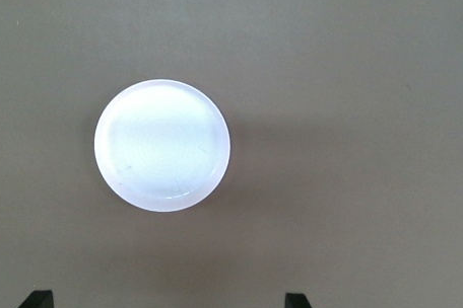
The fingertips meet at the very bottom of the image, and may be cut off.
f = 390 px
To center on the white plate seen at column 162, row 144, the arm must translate left.
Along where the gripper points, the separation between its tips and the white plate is 39 cm.
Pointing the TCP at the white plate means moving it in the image up.
